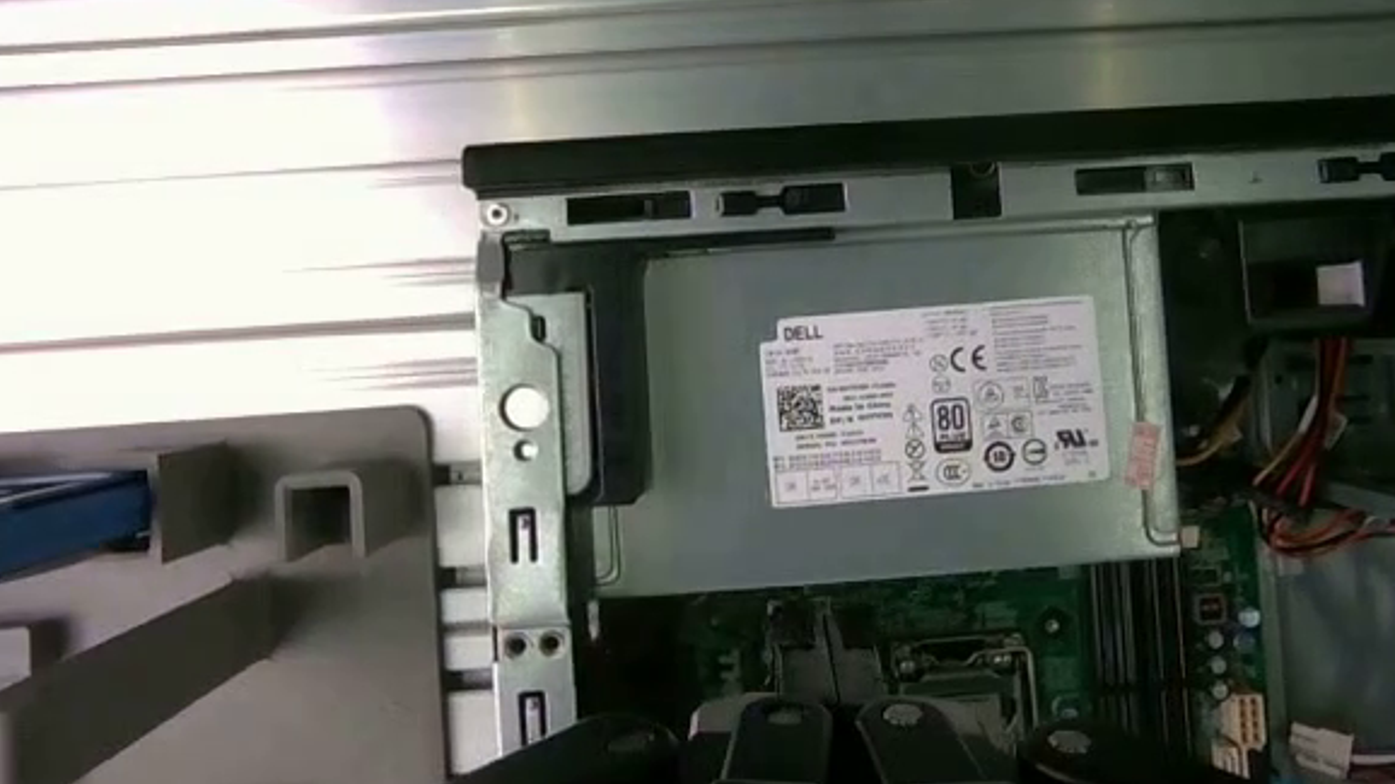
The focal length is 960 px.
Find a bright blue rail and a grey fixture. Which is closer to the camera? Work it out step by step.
Bright blue rail: at (54, 519), depth ~ 28.2 cm
Grey fixture: at (261, 674), depth ~ 35.7 cm
Comparison: 28.2 < 35.7
Closer to the camera: bright blue rail
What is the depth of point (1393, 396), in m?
0.37
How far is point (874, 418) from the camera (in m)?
0.22
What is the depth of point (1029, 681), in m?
0.35
